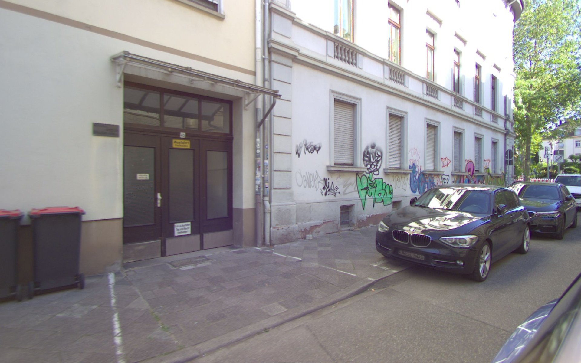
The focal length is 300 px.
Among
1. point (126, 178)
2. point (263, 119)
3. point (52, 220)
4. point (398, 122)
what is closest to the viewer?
point (52, 220)

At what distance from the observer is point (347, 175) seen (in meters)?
8.62

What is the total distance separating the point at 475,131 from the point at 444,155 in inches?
153

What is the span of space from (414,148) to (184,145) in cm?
851

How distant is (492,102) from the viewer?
55.5ft

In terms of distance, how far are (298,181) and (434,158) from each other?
7876 mm

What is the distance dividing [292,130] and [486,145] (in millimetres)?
13887

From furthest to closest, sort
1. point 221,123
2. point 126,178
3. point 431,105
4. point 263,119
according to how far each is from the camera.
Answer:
point 431,105 → point 221,123 → point 263,119 → point 126,178

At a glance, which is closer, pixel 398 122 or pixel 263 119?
pixel 263 119

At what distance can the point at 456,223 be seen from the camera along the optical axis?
472cm

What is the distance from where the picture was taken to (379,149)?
31.6 ft

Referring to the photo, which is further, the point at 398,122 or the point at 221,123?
the point at 398,122

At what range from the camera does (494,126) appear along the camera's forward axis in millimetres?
16975

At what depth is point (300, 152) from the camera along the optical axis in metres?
7.46

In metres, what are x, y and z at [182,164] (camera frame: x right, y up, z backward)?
(-2.06, 0.26, -5.94)

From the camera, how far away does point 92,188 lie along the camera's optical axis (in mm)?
4618

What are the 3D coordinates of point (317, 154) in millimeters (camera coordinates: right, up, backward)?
(812, 600, -7850)

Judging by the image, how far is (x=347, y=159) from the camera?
8.81 m

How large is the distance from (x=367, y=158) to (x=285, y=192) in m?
3.46

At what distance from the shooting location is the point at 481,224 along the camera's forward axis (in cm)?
467

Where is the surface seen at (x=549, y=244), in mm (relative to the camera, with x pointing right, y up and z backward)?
(6190, -1506, -7082)

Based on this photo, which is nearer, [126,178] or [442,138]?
[126,178]

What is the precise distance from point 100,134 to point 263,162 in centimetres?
313
